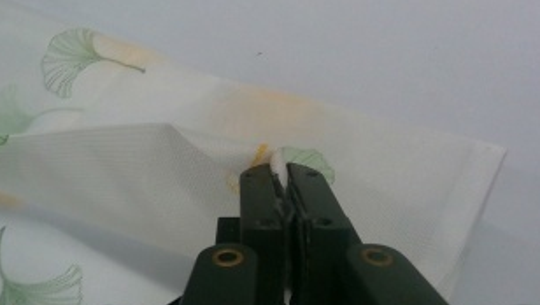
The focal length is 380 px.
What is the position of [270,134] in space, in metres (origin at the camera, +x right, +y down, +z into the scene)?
(0.000, -0.009, 0.199)

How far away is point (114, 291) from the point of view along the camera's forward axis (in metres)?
0.151

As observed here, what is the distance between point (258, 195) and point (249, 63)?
151 millimetres

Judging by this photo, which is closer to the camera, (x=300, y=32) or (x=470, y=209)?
(x=470, y=209)

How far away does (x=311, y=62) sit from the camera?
9.04 inches

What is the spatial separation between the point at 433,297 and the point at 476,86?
0.179 meters

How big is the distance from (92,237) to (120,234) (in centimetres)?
1.4

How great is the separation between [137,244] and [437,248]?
0.128 metres

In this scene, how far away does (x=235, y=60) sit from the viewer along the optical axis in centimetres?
23.5

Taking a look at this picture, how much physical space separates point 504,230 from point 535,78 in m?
0.100

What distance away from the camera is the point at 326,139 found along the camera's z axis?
0.195 meters

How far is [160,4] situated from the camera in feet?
0.895

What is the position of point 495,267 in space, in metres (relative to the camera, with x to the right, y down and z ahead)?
(0.089, 0.046, 0.153)

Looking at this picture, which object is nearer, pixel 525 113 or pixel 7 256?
pixel 7 256

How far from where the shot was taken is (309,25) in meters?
0.249

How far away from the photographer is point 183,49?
0.243 metres

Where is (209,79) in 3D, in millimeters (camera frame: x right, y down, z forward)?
(-36, -43, 227)

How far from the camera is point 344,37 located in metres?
0.240

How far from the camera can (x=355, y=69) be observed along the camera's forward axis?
224 millimetres

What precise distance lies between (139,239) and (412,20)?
0.676 ft

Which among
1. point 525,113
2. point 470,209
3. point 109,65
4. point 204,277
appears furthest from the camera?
point 109,65

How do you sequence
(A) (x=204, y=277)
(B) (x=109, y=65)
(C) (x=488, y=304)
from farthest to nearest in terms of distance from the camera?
(B) (x=109, y=65)
(C) (x=488, y=304)
(A) (x=204, y=277)

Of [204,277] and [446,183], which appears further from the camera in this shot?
[446,183]
